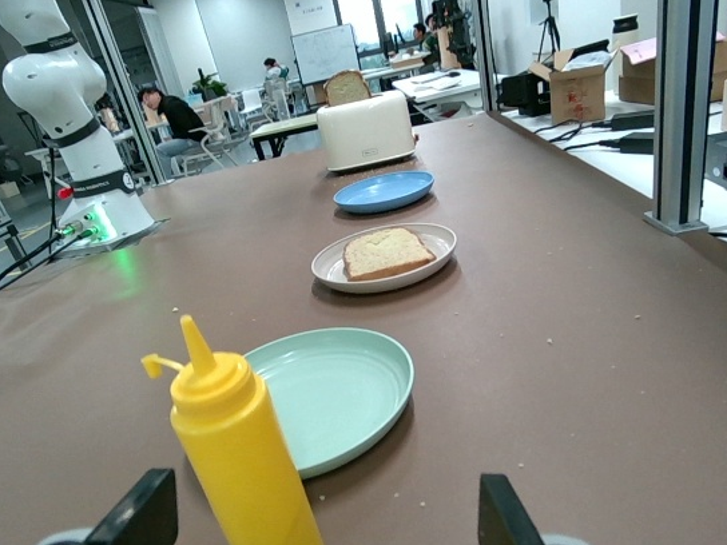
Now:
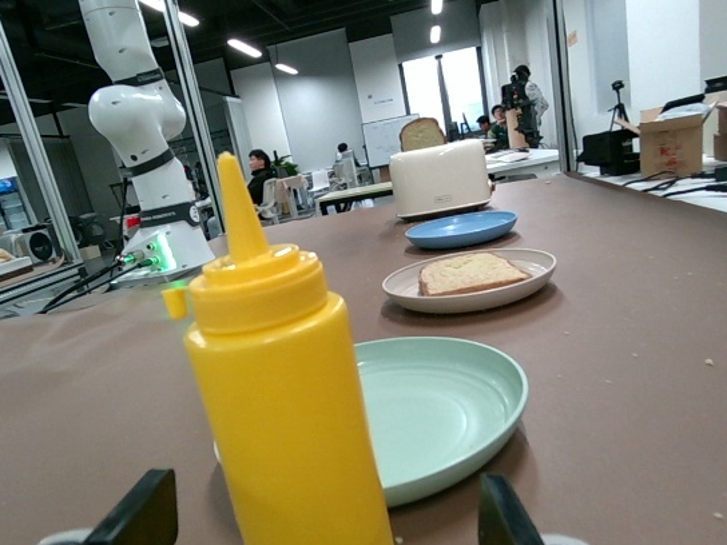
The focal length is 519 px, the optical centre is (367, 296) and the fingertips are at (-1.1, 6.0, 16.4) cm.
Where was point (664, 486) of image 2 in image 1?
[496, 446]
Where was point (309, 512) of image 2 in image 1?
[257, 508]
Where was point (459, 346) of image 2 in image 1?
[368, 336]
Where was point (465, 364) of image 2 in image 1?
[373, 350]
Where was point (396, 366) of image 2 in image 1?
[321, 353]
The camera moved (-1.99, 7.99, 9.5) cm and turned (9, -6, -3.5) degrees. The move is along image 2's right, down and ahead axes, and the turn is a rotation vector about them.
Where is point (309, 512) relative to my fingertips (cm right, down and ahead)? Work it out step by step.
In image 1: (257, 508)
Lens distortion: small
With the camera's turn undone = (257, 508) rotated by (-9, 6, 3.5) degrees = (290, 599)
Disparity in y = 599 - 512 = 87 px
Pixels from centre = 599 - 296 = 303 px
Depth = (focal length * move down - pixels from centre * move ahead) / disparity = (519 * 7.99 - 303 * 9.5) / 87 = (4146.81 - 2878.5) / 87 = 1268.31 / 87 = 14.6 cm
Right of the camera = (x - centre x) * depth / focal length = (309 - 367) * 14.6 / 519 = -1.6 cm
Down from the camera = (y - centre y) * depth / focal length = (512 - 296) * 14.6 / 519 = 6.1 cm
From the fingertips = (right, down, depth) - fingertips = (-1.6, 6.1, 14.6) - (-1.1, 6.0, 16.4) = (-0.5, 0.1, -1.8) cm
Is that point where the fingertips would close? yes
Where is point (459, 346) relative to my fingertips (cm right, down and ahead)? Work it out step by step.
In image 1: (368, 336)
Lens distortion: small
With the camera's turn undone = (368, 336) rotated by (-9, 6, 3.5) degrees = (418, 422)
Disparity in y = 422 - 346 = 76 px
Pixels from centre = 422 - 296 = 126 px
Depth = (focal length * move down - pixels from centre * move ahead) / disparity = (519 * 7.99 - 126 * 9.5) / 76 = (4146.81 - 1197) / 76 = 2949.81 / 76 = 38.8 cm
Right of the camera = (x - centre x) * depth / focal length = (459 - 367) * 38.8 / 519 = 6.9 cm
Down from the camera = (y - centre y) * depth / focal length = (346 - 296) * 38.8 / 519 = 3.7 cm
From the fingertips = (right, down, depth) - fingertips = (6.9, 3.7, 38.8) - (-1.1, 6.0, 16.4) = (8.0, -2.3, 22.4) cm
Is that point where the fingertips would close? no
